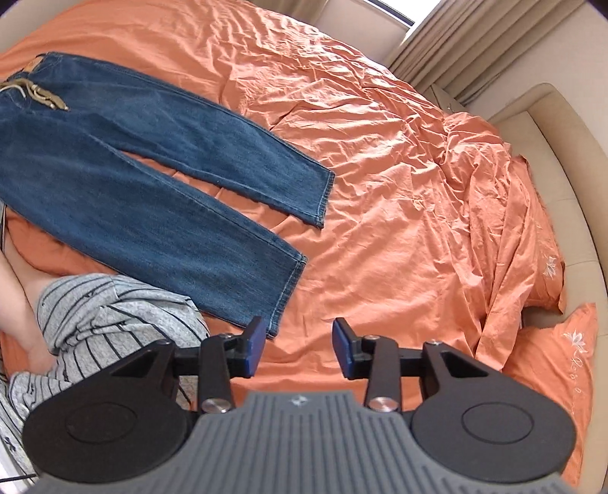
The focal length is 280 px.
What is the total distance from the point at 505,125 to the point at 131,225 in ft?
5.526

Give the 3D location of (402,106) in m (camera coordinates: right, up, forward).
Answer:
(0.372, 0.560, 0.912)

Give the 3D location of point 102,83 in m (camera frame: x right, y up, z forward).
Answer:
(-0.458, 0.386, 0.423)

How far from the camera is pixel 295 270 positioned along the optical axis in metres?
0.489

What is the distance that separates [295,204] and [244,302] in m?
0.221

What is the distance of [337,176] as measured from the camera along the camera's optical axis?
633 millimetres

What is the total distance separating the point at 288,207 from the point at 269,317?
0.213m

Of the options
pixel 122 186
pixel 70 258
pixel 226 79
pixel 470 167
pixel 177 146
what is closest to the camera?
pixel 70 258

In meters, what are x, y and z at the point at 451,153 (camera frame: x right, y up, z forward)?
(0.547, 0.375, 0.893)

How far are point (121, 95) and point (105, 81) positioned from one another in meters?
0.083

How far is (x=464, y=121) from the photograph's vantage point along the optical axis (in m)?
1.011

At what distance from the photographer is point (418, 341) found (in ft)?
1.822

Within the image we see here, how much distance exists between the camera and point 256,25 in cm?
76.8

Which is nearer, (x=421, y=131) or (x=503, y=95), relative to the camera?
(x=421, y=131)

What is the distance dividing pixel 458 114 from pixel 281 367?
1.319 meters

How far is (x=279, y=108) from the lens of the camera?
63.4cm

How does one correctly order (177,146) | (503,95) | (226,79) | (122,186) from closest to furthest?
(122,186), (177,146), (226,79), (503,95)

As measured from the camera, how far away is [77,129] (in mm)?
365

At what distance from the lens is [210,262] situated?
0.432 meters

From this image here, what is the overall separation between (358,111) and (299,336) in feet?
2.248

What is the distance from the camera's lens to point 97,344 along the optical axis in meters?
0.212

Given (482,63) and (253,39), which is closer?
(253,39)

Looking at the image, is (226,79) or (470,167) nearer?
(226,79)
